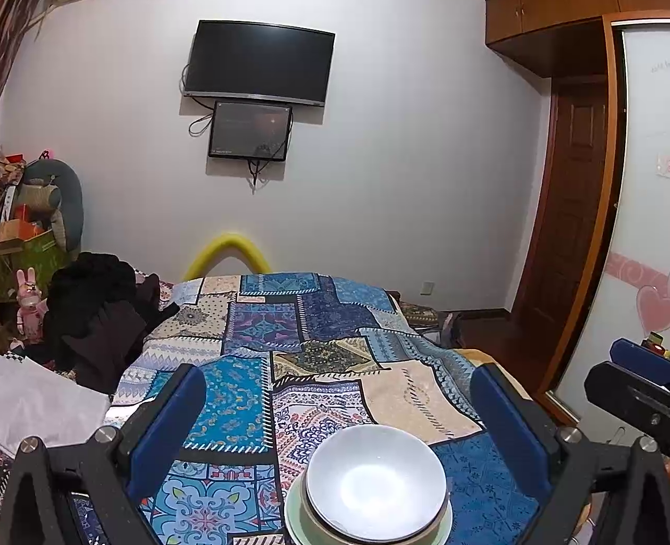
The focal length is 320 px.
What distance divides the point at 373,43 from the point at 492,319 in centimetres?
213.0

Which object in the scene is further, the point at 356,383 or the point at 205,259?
the point at 205,259

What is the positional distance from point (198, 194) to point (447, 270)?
5.278ft

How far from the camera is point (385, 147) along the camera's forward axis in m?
1.68

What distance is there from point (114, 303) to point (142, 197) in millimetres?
973

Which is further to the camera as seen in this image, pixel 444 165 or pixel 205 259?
pixel 444 165

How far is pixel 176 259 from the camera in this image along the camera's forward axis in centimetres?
156.7

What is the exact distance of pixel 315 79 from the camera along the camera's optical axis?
139.6 cm

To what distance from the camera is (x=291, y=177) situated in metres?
1.60

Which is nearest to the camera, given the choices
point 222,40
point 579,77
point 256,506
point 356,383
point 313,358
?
point 256,506

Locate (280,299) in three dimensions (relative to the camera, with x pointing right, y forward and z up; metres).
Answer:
(-0.163, 0.943, -0.081)

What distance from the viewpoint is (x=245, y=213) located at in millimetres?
1600

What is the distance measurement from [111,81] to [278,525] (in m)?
1.91

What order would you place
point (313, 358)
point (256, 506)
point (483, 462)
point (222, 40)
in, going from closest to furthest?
1. point (256, 506)
2. point (483, 462)
3. point (313, 358)
4. point (222, 40)

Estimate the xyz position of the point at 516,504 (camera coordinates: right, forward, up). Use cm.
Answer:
(24.4, 29.4, -31.2)

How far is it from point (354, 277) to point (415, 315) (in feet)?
1.38

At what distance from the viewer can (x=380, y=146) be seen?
5.462 feet

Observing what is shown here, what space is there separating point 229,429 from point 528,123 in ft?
8.30

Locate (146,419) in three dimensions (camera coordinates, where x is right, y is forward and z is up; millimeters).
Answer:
(-55, 75, -43)

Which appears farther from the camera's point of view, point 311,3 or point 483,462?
point 311,3

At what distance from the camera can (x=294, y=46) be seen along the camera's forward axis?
1.30 meters

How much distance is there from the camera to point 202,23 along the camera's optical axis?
1.13 meters

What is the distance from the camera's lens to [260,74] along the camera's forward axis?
4.317 ft
